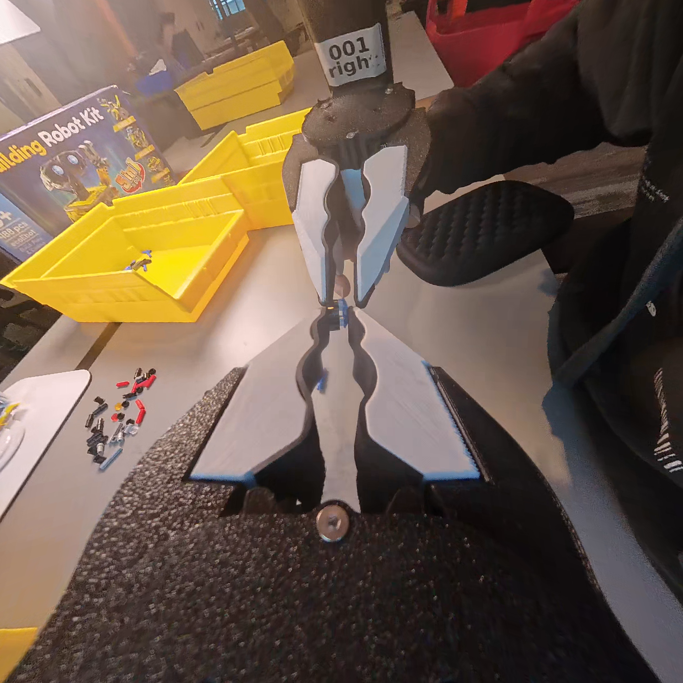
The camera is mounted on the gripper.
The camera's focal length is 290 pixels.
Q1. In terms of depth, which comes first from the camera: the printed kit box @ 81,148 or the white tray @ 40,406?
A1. white tray

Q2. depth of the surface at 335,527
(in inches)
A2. 2.1

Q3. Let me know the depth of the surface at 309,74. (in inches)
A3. 35.7

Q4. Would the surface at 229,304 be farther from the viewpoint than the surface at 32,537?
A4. Yes.

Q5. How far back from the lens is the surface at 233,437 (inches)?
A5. 2.8

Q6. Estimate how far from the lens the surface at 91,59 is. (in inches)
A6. 19.2

